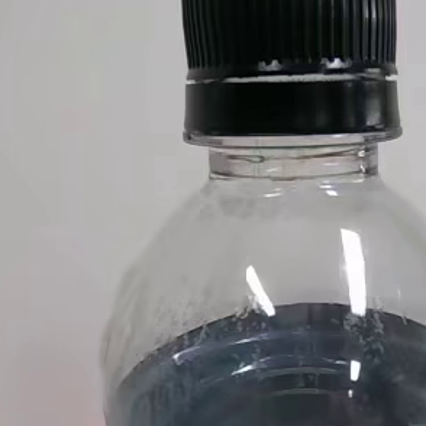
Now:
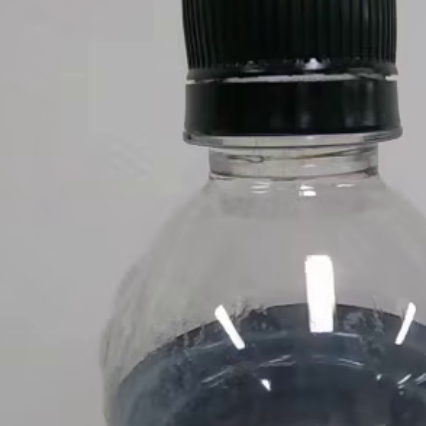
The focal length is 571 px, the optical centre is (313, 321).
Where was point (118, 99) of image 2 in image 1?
[52, 126]
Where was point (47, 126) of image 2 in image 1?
[5, 129]
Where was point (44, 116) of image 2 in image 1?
[5, 124]
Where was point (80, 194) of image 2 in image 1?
[15, 171]
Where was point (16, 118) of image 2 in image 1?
out of view
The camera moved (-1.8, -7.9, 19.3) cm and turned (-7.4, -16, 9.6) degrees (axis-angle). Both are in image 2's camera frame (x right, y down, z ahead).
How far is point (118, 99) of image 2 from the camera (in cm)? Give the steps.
In image 1: (52, 126)
Lens distortion: small
Without the rotation = (52, 126) rotated by (7.4, 16, -9.6) degrees = (186, 94)
Shift in x = 186 - 118 = 68 px
Pixels from centre = 186 - 313 = -127 px
Depth = (focal length * move right - pixels from centre * move ahead) / shift = (571 * (-1.8) - (-127) * 19.3) / 68 = (-1027.8 - (-2451.1)) / 68 = 1423.3 / 68 = 20.9 cm
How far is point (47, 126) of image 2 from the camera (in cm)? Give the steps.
In image 1: (5, 129)
Lens distortion: small
Without the rotation = (5, 129) rotated by (7.4, 16, -9.6) degrees = (148, 108)
Shift in x = 148 - 47 = 101 px
Pixels from centre = 148 - 313 = -165 px
Depth = (focal length * move right - pixels from centre * move ahead) / shift = (571 * (-1.8) - (-165) * 19.3) / 101 = (-1027.8 - (-3184.5)) / 101 = 2156.7 / 101 = 21.4 cm
